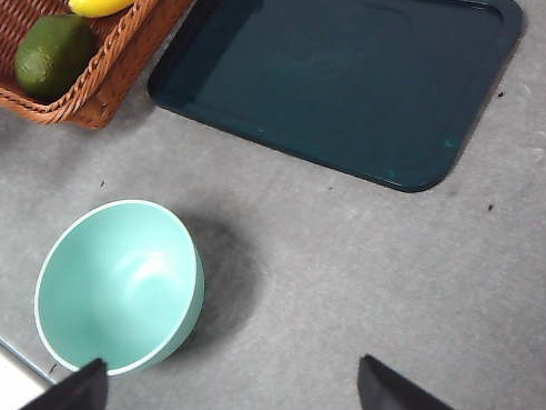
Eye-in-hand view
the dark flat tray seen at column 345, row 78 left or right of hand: right
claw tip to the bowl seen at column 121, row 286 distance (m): 0.274
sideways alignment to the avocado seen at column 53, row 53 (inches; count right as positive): -6.1
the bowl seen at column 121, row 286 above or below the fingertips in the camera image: above
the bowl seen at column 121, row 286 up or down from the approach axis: down
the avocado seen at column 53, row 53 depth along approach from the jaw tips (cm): 37.0
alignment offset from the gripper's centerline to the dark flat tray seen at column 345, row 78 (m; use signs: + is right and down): 0.087, -0.058
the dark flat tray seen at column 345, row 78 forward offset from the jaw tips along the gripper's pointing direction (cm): 30.1
